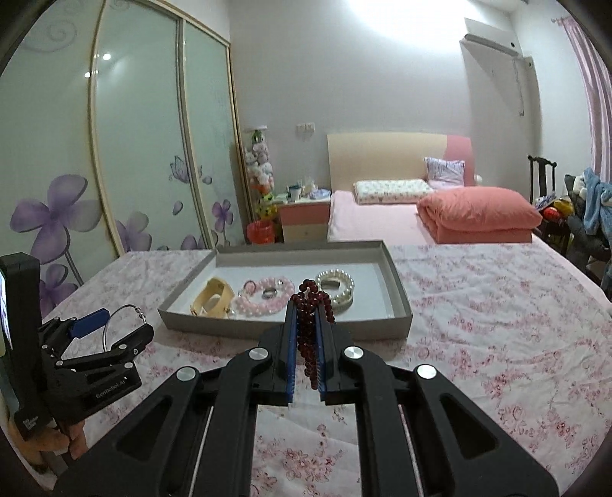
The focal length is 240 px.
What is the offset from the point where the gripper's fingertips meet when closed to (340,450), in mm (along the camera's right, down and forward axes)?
(27, 124, 6)

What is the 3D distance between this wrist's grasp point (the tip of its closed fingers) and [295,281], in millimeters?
249

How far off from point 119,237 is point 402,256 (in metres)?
1.138

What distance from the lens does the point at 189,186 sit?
149.5cm

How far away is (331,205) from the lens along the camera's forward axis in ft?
6.395

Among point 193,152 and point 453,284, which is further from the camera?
point 193,152

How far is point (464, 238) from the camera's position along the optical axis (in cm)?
100.6

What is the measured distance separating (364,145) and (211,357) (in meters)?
2.149

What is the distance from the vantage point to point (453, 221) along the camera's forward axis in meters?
0.988

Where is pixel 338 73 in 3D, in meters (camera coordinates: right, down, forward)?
(0.309, -1.664, 1.782)

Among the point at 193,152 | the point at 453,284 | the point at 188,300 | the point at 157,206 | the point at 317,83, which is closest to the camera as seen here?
the point at 453,284

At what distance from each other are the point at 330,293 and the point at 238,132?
229.7 cm

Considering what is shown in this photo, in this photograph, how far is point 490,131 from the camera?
1685mm

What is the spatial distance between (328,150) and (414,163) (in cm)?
82.1

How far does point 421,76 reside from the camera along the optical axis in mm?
1635

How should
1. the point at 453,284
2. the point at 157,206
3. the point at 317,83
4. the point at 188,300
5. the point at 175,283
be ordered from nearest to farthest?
the point at 453,284, the point at 188,300, the point at 175,283, the point at 157,206, the point at 317,83

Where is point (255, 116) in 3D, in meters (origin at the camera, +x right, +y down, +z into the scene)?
(-0.506, -1.321, 2.070)

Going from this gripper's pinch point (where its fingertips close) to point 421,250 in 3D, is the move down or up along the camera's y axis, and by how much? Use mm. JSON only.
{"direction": "up", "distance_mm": 33}

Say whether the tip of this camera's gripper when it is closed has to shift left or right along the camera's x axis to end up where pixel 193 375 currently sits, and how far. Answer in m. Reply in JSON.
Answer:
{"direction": "left", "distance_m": 0.039}

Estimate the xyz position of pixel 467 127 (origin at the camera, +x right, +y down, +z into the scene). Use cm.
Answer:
(163.7, -122.8, 174.5)

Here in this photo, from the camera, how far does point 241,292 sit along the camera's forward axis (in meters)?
0.344

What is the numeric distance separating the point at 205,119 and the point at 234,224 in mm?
1004

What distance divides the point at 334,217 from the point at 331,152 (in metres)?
0.812

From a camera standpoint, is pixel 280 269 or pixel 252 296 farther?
pixel 280 269

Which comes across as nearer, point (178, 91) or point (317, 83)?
point (178, 91)

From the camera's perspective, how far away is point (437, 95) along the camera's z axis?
1689 millimetres

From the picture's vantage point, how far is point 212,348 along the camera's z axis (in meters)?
0.254
